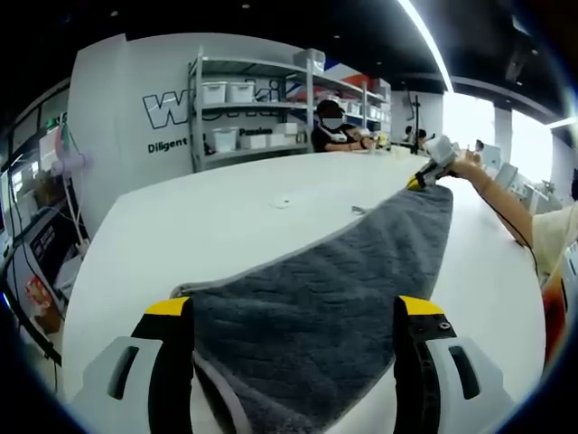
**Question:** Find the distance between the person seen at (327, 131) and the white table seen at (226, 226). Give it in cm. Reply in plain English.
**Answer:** Roughly 157.0 cm.

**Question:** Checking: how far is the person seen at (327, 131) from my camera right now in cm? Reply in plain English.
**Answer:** The camera is 161.1 cm from the person seen at (327, 131).

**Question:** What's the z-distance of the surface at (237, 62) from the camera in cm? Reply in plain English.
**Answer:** The camera is 160.0 cm from the surface at (237, 62).

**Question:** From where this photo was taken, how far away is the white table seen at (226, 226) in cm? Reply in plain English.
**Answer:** The camera is 32.8 cm from the white table seen at (226, 226).

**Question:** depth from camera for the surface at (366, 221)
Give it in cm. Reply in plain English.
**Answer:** I'd estimate 30.8 cm.

